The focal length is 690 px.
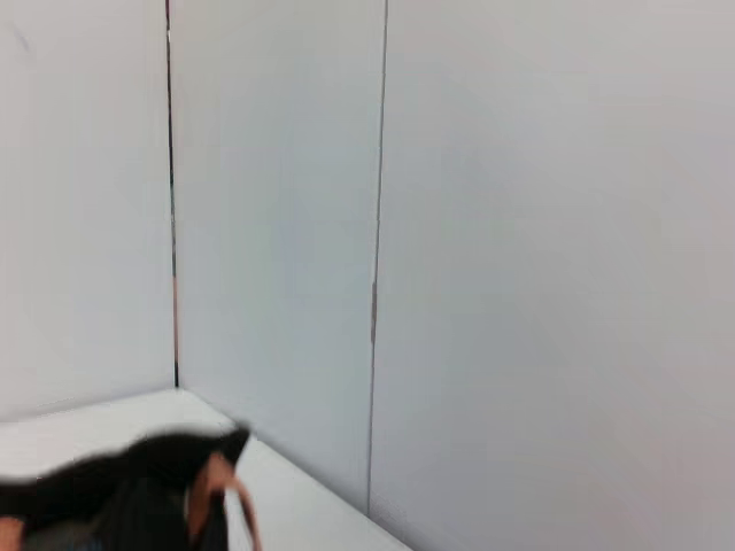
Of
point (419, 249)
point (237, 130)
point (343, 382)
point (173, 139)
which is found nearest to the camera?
point (419, 249)

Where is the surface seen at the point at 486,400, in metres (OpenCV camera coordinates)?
(0.080, 0.089, 0.505)

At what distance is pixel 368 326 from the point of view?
604mm

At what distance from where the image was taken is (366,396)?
2.018ft

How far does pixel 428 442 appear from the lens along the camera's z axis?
55.7 centimetres

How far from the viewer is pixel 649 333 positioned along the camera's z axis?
402mm

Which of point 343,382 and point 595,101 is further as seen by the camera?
point 343,382

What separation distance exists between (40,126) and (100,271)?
0.178 m

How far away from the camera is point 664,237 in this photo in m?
0.390

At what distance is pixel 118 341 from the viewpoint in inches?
34.54

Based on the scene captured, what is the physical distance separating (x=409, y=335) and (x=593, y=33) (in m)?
0.263

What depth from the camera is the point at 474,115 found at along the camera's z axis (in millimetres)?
489

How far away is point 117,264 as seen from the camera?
0.858m

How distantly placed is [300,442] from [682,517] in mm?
402

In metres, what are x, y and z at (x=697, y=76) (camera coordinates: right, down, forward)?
(0.169, -0.106, 0.368)

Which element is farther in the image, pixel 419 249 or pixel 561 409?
pixel 419 249

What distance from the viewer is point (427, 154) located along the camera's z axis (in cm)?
52.8

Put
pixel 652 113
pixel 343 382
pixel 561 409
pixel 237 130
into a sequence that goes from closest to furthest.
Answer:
pixel 652 113, pixel 561 409, pixel 343 382, pixel 237 130

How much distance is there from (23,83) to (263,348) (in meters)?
0.386

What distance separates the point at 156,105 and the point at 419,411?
52.5 centimetres

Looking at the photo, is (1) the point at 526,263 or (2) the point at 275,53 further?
(2) the point at 275,53

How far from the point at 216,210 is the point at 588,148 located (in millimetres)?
492

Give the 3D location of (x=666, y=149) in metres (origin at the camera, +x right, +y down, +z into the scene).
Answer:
(0.160, -0.070, 0.385)
